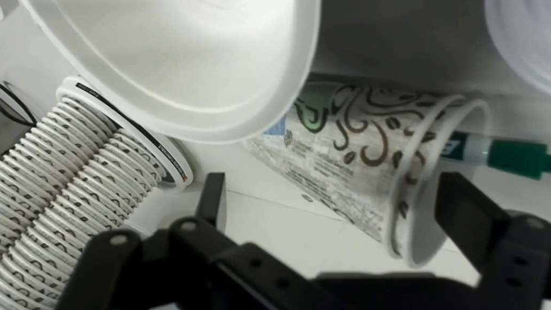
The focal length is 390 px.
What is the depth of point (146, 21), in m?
0.202
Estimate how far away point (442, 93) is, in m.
0.213
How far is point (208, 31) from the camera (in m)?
0.197
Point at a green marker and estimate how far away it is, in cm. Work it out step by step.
Position in the image: (520, 157)
Edges: (497, 169), (504, 139)
Apparent span = sqrt((504 - 497)^2 + (169 - 139)^2) = 31 px
Physical span: about 1.5 cm
Depth = focal length * physical span / apparent span = 390 * 1.5 / 31 = 18.9 cm
